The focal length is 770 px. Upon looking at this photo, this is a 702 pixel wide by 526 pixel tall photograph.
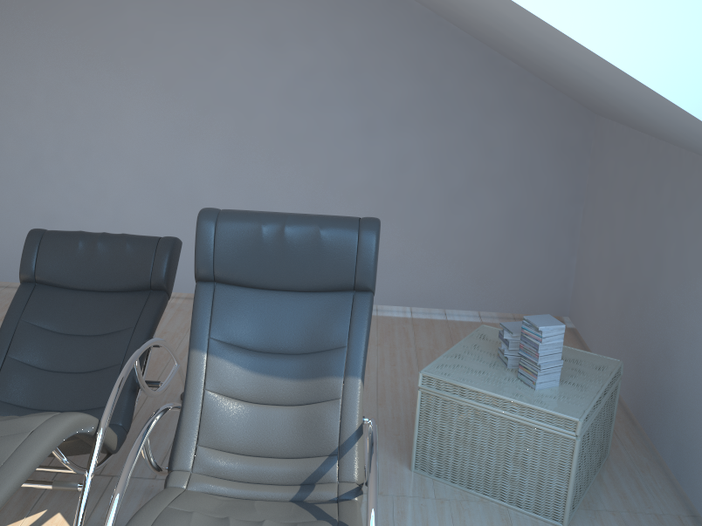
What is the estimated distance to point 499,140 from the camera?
208 inches

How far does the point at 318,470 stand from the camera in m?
2.82

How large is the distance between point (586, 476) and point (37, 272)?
2.72m

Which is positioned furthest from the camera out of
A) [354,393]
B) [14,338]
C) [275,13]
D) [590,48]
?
[275,13]

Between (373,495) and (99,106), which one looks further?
(99,106)

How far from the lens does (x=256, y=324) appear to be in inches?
120

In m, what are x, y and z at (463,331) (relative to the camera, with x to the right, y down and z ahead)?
(0.77, 0.47, 5.38)

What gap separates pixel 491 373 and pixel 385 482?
2.27 feet

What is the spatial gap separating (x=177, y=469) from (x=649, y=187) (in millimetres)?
2858

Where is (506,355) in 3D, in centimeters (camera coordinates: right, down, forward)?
(72, 43, 361)

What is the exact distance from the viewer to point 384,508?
133 inches

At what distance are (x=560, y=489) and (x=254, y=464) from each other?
1320 millimetres

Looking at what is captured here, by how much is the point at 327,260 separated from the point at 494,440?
1.12 metres

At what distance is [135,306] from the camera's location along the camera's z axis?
3.62m

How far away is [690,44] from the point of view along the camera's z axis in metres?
2.31

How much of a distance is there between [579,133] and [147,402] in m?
3.29

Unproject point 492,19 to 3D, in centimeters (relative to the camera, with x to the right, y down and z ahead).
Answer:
(59, -101, 319)

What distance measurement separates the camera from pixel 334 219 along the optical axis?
3.10m

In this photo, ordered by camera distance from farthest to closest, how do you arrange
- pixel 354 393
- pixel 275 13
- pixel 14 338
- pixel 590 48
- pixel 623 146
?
pixel 275 13, pixel 623 146, pixel 14 338, pixel 354 393, pixel 590 48

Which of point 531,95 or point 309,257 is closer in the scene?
point 309,257

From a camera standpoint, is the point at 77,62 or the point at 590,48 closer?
the point at 590,48

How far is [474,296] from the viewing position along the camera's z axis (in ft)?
18.4

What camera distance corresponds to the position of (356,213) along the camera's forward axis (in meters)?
5.47
